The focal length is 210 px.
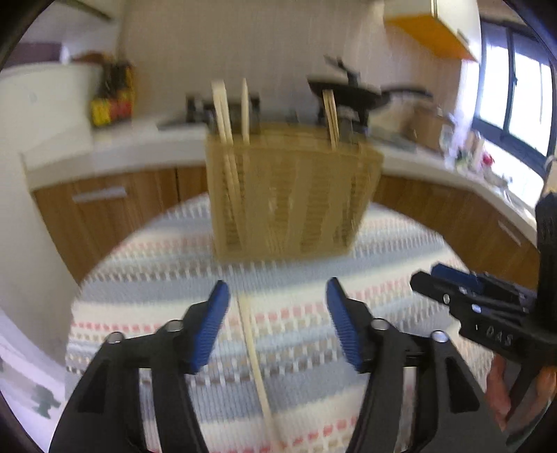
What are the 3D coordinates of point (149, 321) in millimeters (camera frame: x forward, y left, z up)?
(175, 131, -92)

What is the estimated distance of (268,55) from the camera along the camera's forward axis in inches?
27.09

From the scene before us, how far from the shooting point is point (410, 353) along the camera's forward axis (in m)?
0.06

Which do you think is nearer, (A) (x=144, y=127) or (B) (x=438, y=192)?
(A) (x=144, y=127)

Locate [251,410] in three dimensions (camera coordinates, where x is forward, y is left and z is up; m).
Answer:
(0.126, 0.022, -0.144)

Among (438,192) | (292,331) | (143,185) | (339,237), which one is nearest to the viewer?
(292,331)

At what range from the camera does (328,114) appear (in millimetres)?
212

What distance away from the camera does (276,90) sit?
2.614 feet

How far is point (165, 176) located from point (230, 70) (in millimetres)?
663

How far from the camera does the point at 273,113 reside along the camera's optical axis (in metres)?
0.68

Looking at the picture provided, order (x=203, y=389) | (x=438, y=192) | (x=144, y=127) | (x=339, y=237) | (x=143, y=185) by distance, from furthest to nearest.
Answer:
1. (x=438, y=192)
2. (x=144, y=127)
3. (x=143, y=185)
4. (x=339, y=237)
5. (x=203, y=389)

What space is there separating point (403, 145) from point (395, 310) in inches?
24.43

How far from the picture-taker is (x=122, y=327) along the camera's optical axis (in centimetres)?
16.0

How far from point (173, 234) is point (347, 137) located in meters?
0.27

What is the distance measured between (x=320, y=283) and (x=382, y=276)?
0.305 feet

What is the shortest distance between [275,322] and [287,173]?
0.472 feet

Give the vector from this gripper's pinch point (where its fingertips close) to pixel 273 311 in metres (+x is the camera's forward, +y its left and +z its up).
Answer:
(0.078, 0.005, -0.047)

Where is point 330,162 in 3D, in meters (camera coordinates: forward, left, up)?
(0.192, -0.050, 0.065)

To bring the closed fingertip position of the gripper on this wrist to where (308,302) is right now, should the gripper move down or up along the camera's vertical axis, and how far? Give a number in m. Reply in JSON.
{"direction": "down", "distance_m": 0.043}

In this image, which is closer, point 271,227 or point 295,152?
point 295,152

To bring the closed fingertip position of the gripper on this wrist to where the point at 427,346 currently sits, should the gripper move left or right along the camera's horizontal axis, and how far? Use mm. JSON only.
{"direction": "right", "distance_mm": 62}

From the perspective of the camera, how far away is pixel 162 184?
35.5 centimetres

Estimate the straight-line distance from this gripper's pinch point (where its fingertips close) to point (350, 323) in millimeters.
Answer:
57

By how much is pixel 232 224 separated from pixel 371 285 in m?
0.18

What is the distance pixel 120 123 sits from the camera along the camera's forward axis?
0.52 meters

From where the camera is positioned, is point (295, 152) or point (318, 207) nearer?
point (295, 152)

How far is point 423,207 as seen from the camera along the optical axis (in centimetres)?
61.3
